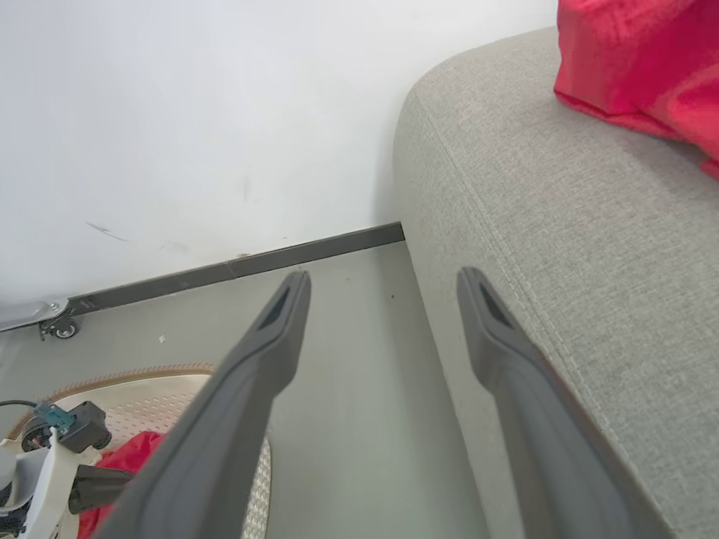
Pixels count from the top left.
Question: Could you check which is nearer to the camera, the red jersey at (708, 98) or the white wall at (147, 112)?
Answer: The red jersey

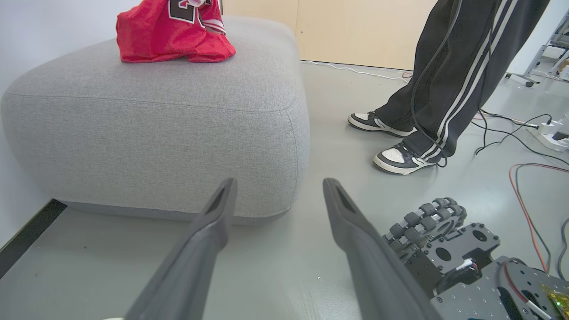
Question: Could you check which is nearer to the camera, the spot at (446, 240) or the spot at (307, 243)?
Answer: The spot at (446, 240)

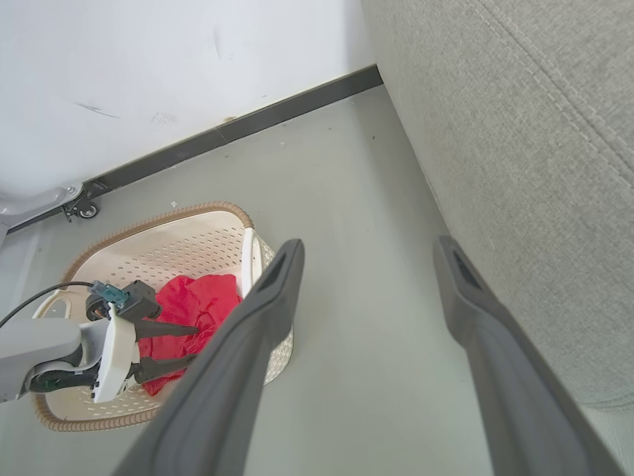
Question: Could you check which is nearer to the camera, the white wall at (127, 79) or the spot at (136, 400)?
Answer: The spot at (136, 400)

